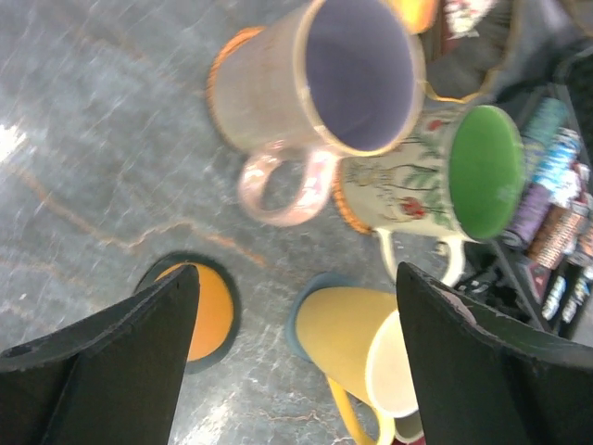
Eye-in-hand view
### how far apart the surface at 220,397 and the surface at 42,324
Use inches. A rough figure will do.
6 in

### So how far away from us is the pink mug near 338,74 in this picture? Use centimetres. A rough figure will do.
27 cm

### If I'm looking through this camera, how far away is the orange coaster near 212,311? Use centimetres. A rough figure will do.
30 cm

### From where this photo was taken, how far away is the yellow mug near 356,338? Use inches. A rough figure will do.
11 in

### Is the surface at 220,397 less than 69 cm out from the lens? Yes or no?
yes

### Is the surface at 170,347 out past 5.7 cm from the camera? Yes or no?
yes

